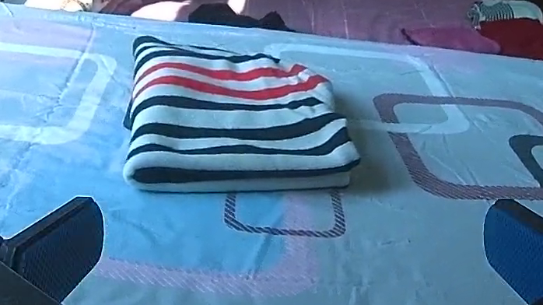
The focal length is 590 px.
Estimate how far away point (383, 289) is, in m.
0.432
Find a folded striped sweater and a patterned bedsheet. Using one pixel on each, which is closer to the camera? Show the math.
Folded striped sweater: pixel (233, 123), depth ≈ 56.9 cm
Patterned bedsheet: pixel (452, 249), depth ≈ 48.8 cm
Compare the depths: 48.8 < 56.9
Closer to the camera: patterned bedsheet
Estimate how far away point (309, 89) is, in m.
0.639
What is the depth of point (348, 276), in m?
0.441
